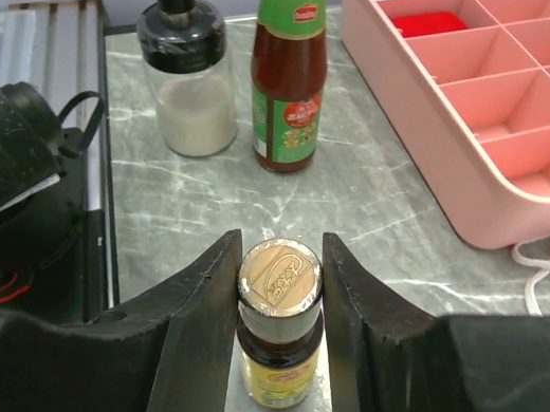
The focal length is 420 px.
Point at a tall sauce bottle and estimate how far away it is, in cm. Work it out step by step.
Pixel: (289, 67)
Endpoints: (253, 56), (326, 56)
Size in the image = 326 − 253 = 73 px
Physical size ≈ 4.7 cm
Distance from the camera = focal length × physical size ÷ size in the image = 420 × 4.7 ÷ 73 = 27.0 cm
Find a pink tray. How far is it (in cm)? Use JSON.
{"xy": [518, 166], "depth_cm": 33.7}
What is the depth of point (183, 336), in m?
0.08
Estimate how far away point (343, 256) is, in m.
0.12
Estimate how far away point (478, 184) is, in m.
0.27
